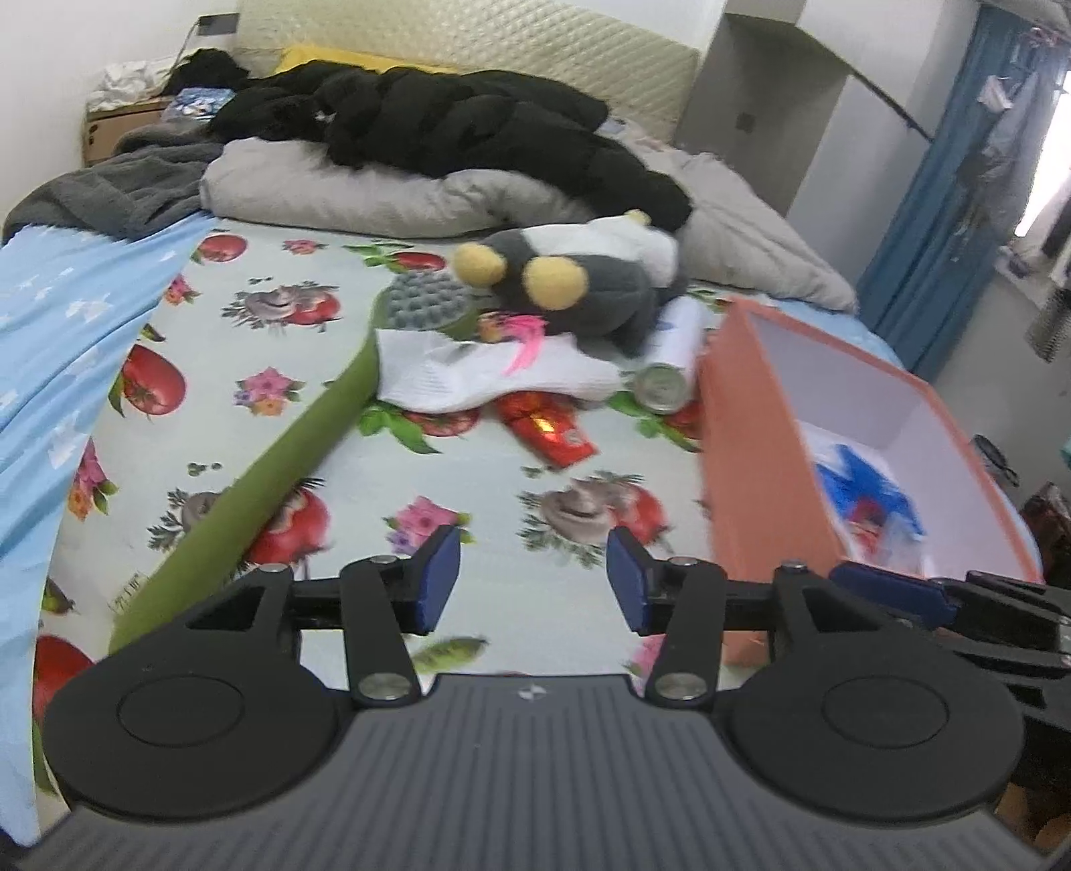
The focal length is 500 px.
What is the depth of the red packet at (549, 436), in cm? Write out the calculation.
True span: about 7.2 cm
Endpoints: (527, 392), (565, 468)
Span in pixels = sqrt((565 - 527)^2 + (468 - 392)^2) = 85 px
Distance = focal length * true span / span in pixels = 500 * 7.2 / 85 = 42.4 cm
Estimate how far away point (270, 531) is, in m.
0.286
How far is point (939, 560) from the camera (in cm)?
40.6
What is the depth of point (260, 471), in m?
0.289
